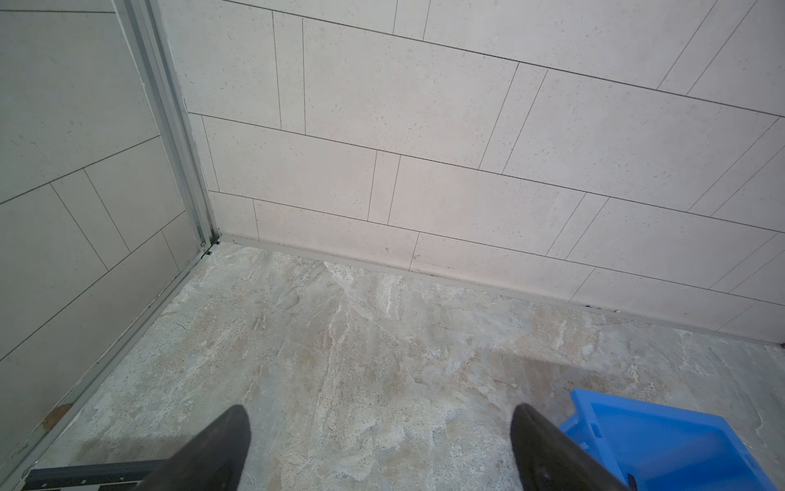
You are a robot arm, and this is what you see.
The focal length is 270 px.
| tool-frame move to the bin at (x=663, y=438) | 278 mm to the right / 195 mm down / 102 mm forward. |
